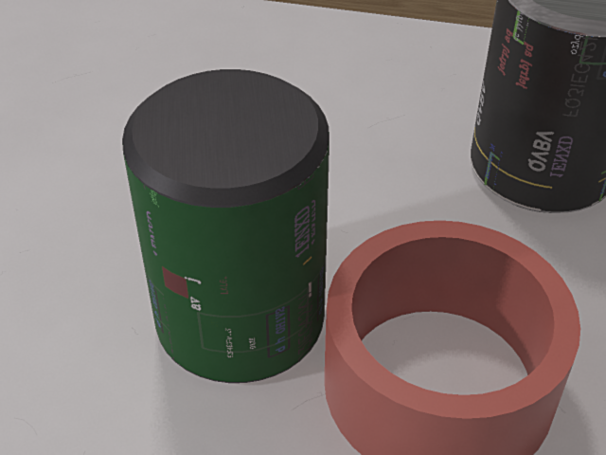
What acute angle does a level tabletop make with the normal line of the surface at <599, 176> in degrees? 0
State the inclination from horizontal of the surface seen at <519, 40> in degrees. 90
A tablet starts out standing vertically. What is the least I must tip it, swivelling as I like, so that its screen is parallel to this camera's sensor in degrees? 46
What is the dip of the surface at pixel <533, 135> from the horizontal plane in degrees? 90
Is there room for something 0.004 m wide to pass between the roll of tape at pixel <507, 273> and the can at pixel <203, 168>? Yes.
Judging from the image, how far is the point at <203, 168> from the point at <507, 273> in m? 0.138
